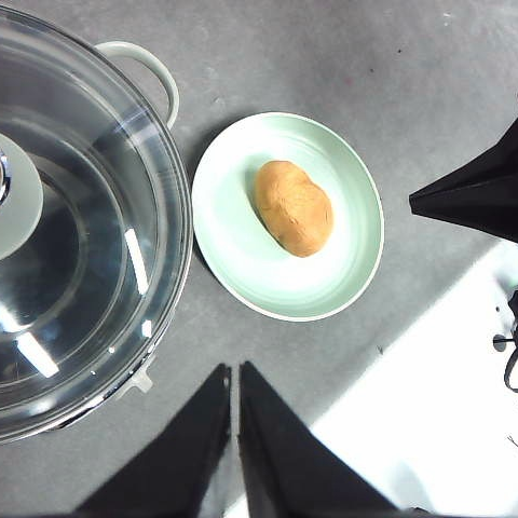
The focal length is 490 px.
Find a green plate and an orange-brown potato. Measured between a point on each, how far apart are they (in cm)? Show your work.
Green plate: at (249, 260), depth ≈ 46.9 cm
Orange-brown potato: at (292, 208), depth ≈ 43.9 cm
Offset across the image ≈ 6.0 cm
Depth offset = 46.9 - 43.9 = 3.0 cm
Total distance = √(offset across the image² + depth offset²) = √(6.0² + 3.0²) = 6.7 cm
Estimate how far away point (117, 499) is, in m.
0.071
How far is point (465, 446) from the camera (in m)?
0.513
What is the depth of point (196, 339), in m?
0.437
